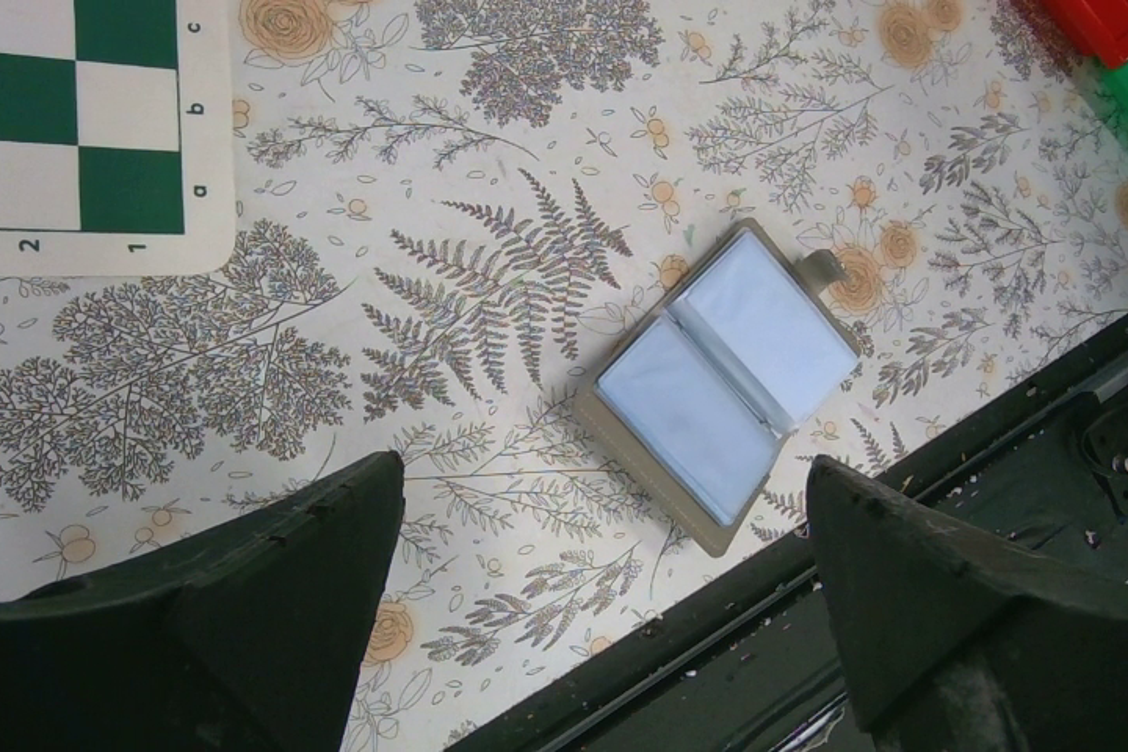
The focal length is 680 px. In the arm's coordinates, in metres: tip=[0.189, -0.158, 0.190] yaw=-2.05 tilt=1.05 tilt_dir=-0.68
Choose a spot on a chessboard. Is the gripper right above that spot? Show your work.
Chessboard: pixel (86, 82)
Where the gripper would land: (482, 473)
Gap right in the picture ~ -0.171 m
Gap up in the picture ~ 0.161 m
Picture right, in the arm's axes = (cos(yaw), sin(yaw)) = (cos(-2.05), sin(-2.05)) = (-0.461, -0.887)
Picture up, in the arm's axes = (-sin(yaw), cos(yaw)) = (0.887, -0.461)
Move = gap right * picture right + gap up * picture up = -0.171 * (-0.461, -0.887) + 0.161 * (0.887, -0.461) = (0.222, 0.077) m
New position = tip + move = (0.189, -0.158) + (0.222, 0.077) = (0.411, -0.081) m
Distance to move = sqrt(0.222**2 + 0.077**2) = 0.235 m
Lined up (within 0.02 m)? 0.235 >= 0.02, so no
